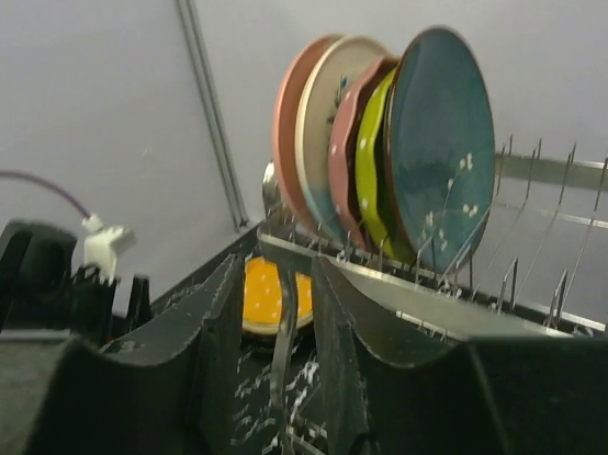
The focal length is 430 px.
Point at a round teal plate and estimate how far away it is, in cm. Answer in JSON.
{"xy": [439, 148], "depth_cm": 39.8}
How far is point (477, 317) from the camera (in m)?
0.278
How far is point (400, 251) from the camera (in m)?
0.363
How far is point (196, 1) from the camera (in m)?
0.891
